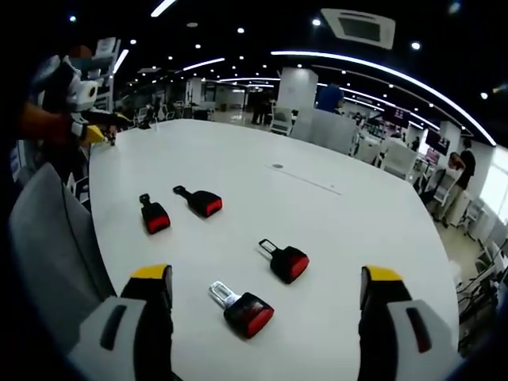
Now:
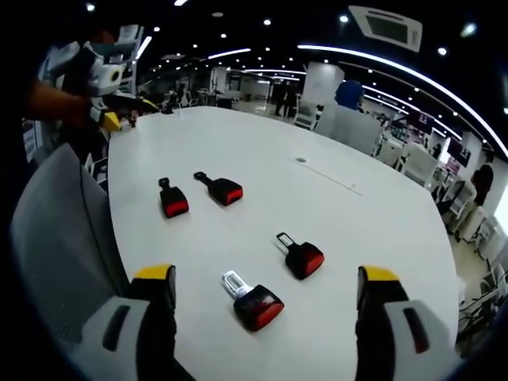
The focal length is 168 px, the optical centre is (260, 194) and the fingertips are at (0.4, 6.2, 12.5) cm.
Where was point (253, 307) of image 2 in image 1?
[242, 315]
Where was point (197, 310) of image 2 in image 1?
[188, 321]
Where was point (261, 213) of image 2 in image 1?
[242, 221]
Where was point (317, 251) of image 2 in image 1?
[300, 254]
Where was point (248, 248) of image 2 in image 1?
[232, 258]
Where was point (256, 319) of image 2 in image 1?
[248, 326]
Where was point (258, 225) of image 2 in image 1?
[239, 233]
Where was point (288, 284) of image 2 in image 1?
[275, 289]
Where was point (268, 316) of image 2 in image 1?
[259, 322]
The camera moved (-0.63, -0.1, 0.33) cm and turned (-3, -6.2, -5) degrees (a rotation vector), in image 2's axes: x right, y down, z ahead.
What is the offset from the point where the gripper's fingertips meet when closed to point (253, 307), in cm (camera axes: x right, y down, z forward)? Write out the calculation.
In image 1: (242, 315)
Lens distortion: too large to triangulate
Depth ≈ 16.0 cm
Right of the camera ≈ -0.8 cm
Down from the camera ≈ 13.0 cm
From the fingertips = (right, down, depth) − fingertips = (-0.8, 13.0, 16.0) − (0.4, 6.2, 12.5) = (-1.2, 6.8, 3.5) cm
If I closed now, would that point be between the fingertips? no
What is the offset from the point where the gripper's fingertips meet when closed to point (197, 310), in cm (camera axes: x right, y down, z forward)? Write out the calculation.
In image 1: (188, 321)
Lens distortion: too large to triangulate
Depth ≈ 16.5 cm
Right of the camera ≈ -8.0 cm
Down from the camera ≈ 14.9 cm
From the fingertips = (right, down, depth) − fingertips = (-8.0, 14.9, 16.5) − (0.4, 6.2, 12.5) = (-8.4, 8.7, 4.0) cm
If I closed now, would that point be between the fingertips? no
